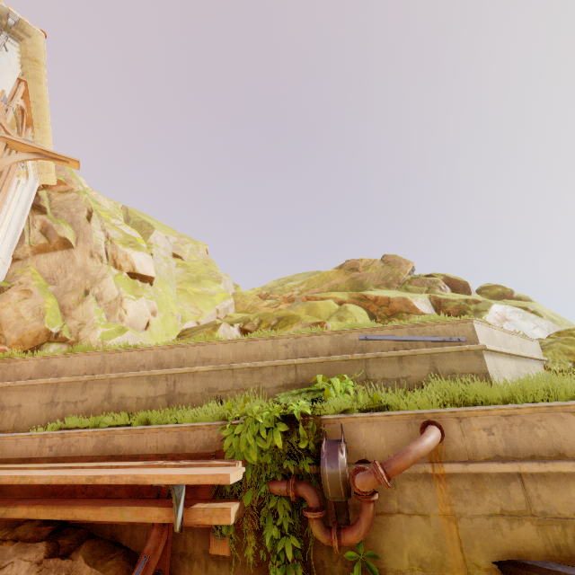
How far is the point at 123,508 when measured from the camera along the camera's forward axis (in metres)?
3.61

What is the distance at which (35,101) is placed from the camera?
922 cm

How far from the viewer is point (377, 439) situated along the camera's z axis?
3516 millimetres

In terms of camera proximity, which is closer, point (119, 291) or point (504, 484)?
point (504, 484)

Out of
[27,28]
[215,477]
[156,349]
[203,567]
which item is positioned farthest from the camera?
[27,28]

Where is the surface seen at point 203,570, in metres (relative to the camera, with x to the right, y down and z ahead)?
(-1.04, 3.50, 3.55)

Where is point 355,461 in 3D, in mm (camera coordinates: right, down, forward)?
(826, 2118, 3502)

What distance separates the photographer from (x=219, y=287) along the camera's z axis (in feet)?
60.1

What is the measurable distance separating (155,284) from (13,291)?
5.08 metres

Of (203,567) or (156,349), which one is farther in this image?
(156,349)

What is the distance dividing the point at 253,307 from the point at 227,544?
49.4ft

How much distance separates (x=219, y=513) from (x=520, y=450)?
339cm

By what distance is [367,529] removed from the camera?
9.91 ft

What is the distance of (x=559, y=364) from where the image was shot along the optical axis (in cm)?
787

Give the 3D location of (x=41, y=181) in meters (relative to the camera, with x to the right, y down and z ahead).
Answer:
(-10.58, -4.54, 12.38)

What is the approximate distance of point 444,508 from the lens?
10.2 ft

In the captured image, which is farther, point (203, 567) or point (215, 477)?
point (203, 567)

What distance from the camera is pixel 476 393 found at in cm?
376

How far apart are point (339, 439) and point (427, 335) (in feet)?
10.2

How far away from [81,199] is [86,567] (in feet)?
43.7

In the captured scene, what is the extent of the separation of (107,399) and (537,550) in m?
6.89

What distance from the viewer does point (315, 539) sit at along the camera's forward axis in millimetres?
3336

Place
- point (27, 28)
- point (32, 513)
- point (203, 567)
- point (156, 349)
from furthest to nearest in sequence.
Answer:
1. point (27, 28)
2. point (156, 349)
3. point (32, 513)
4. point (203, 567)
